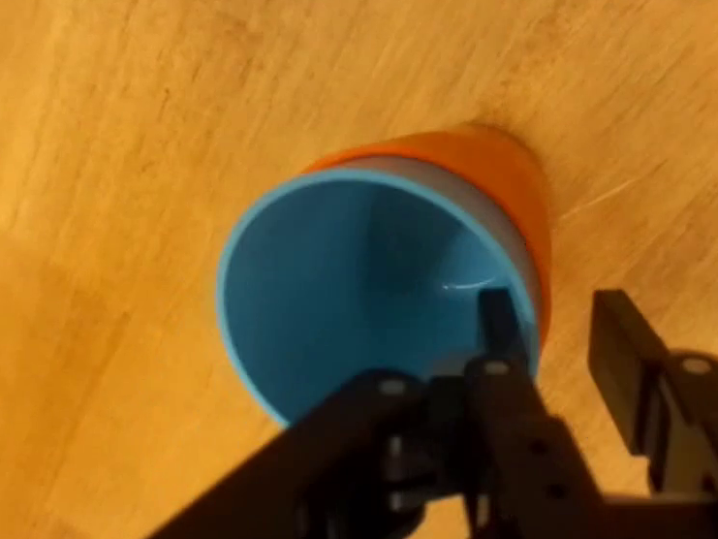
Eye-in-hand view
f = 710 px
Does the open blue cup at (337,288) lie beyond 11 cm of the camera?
yes
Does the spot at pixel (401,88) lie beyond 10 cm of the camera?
yes
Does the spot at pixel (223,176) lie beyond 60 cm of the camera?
no
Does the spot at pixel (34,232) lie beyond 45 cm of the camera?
no
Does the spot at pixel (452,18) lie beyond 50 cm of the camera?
no
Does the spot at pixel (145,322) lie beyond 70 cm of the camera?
no
